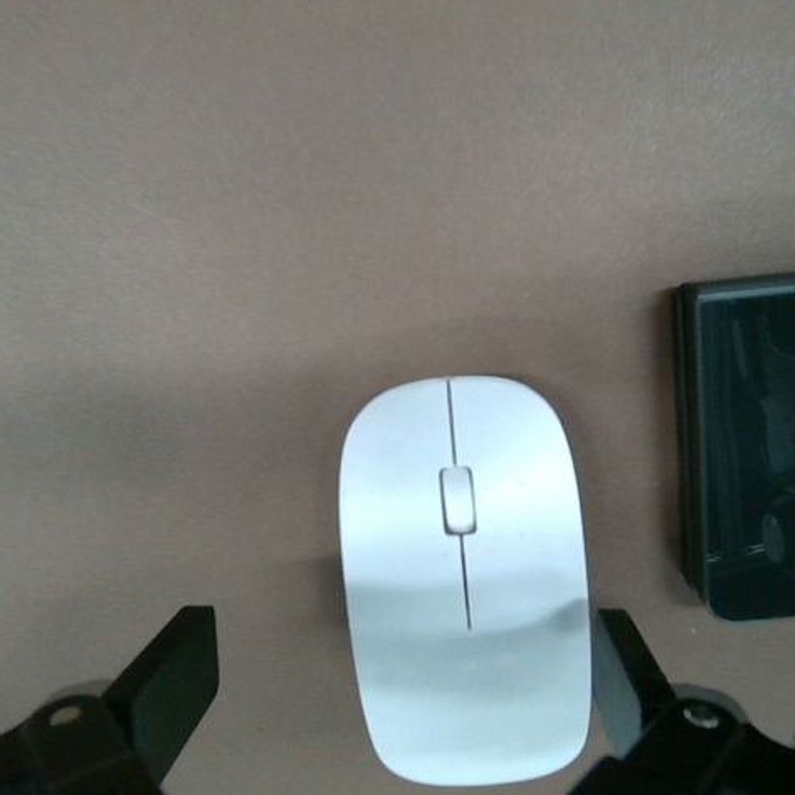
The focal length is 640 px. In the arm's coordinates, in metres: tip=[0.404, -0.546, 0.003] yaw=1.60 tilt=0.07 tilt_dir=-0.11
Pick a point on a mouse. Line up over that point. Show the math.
Mouse: at (464, 570)
Spot straight below the gripper: (405, 647)
Gap right in the image ≈ 0.015 m
Gap up in the image ≈ 0.029 m
Image right, in the arm's axes = (cos(yaw), sin(yaw)) = (cos(1.60), sin(1.60)) = (-0.029, 1.000)
Image up, in the arm's axes = (-sin(yaw), cos(yaw)) = (-1.000, -0.029)
Move = gap right · image right + gap up · image up = 0.015 · (-0.029, 1.000) + 0.029 · (-1.000, -0.029) = (-0.029, 0.014) m
Target = tip + move = (0.404, -0.546) + (-0.029, 0.014) = (0.375, -0.532) m
Distance to move = √((-0.029)² + 0.014²) = 0.032 m
Already lined up (within 0.02 m)? 0.032 ≥ 0.02, so no
